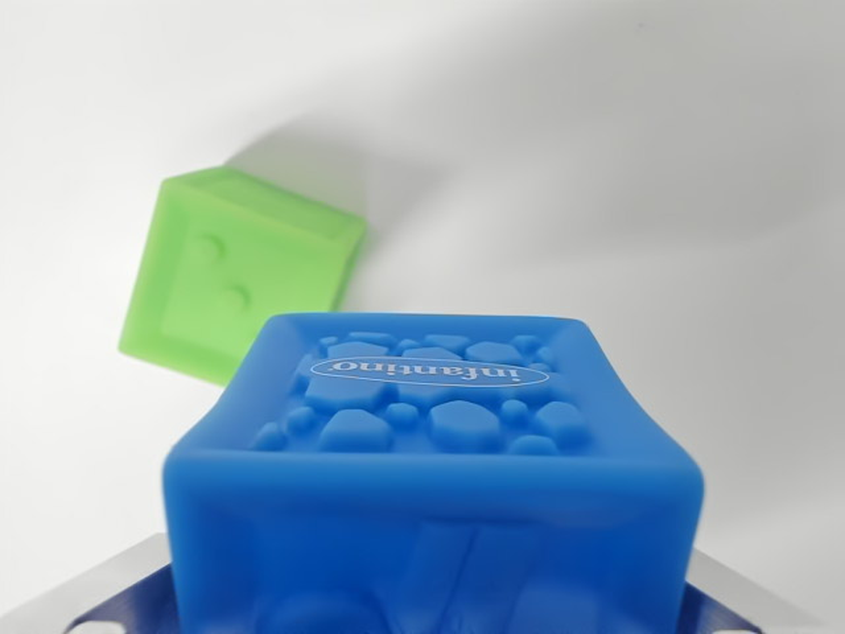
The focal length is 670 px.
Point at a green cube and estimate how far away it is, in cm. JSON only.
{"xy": [242, 251], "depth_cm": 19.1}
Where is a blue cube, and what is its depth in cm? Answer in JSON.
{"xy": [394, 474], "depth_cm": 7.1}
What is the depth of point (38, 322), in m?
0.25
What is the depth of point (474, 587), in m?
0.07
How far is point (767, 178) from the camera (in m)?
0.23
